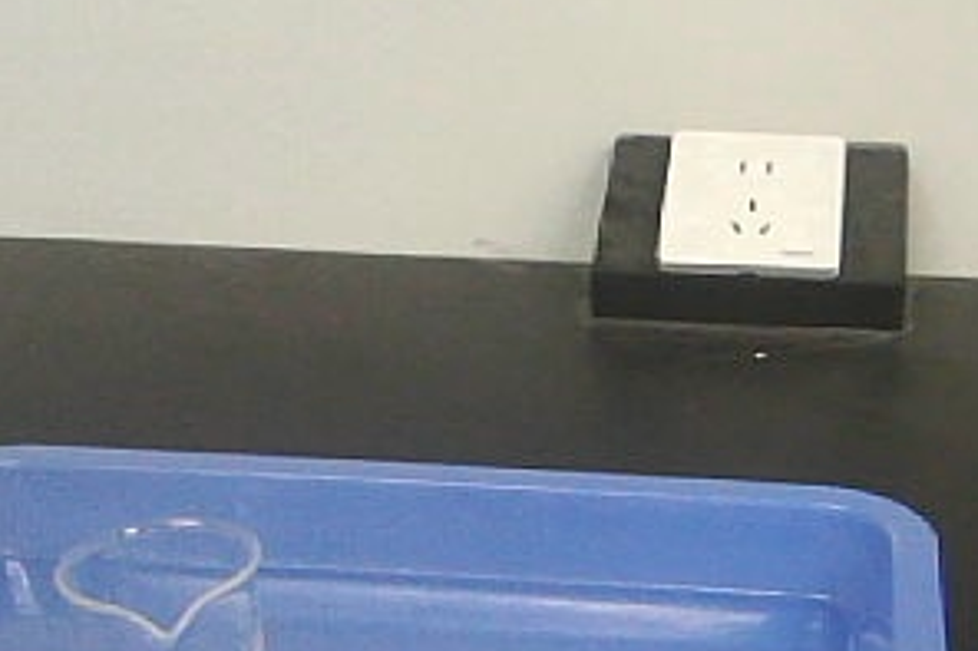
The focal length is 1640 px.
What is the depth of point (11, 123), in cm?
85.8
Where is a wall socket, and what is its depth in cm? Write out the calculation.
Location: (751, 206)
Edge pixels: (667, 200), (845, 208)
Size in the image = √((845 - 667)² + (208 - 200)²) = 178 px
Real size ≈ 8.5 cm
Distance = focal length · real size / size in the image = 1640 · 8.5 / 178 = 78.3 cm
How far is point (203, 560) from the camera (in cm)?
42.8
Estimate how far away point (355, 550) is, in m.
0.529
